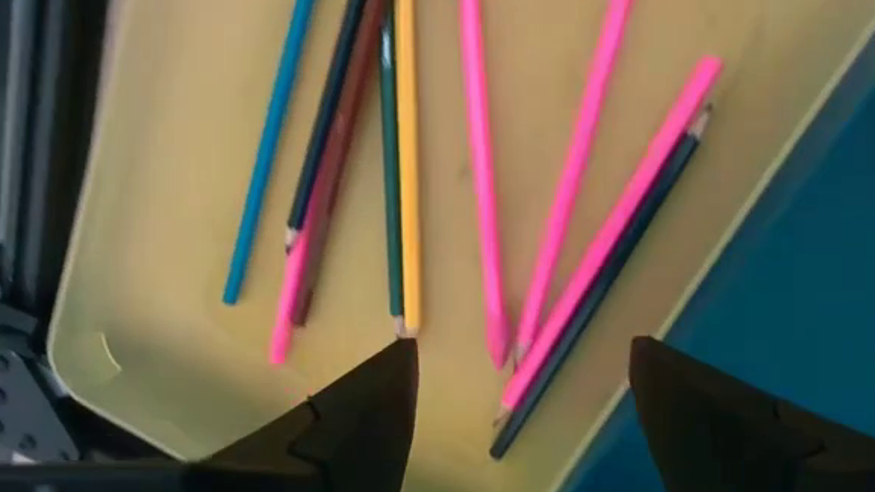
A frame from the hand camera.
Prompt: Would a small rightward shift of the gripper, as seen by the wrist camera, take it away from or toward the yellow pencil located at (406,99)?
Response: Away from

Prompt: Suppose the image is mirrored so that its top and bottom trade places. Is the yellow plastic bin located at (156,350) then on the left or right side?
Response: Left

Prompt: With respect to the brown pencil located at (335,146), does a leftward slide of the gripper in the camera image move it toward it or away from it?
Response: Toward it

